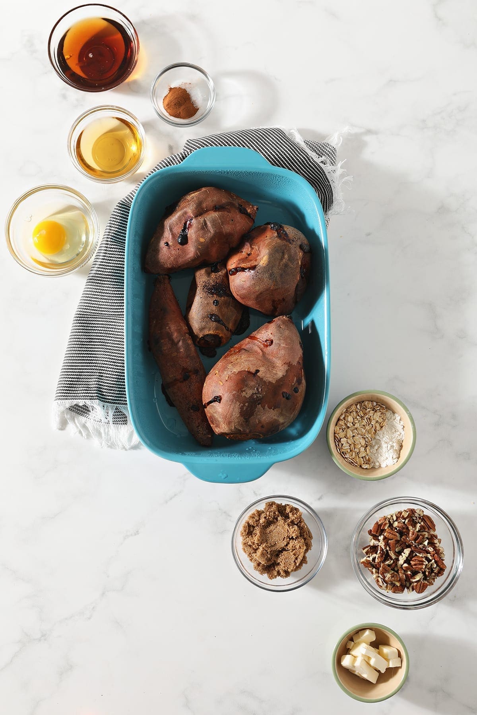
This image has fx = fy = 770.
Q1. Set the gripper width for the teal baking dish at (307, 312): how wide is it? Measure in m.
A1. Around 0.215 meters, I'd say.

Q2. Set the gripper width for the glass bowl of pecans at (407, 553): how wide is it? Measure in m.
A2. Around 0.124 meters, I'd say.

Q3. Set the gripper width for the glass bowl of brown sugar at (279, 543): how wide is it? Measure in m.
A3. Around 0.105 meters, I'd say.

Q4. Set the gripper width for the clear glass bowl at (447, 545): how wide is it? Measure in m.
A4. Around 0.122 meters, I'd say.

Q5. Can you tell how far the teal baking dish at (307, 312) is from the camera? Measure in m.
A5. Estimated at 0.850 meters.

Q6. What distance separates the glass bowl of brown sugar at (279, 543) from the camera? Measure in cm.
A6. Looks like 84.6 centimeters.

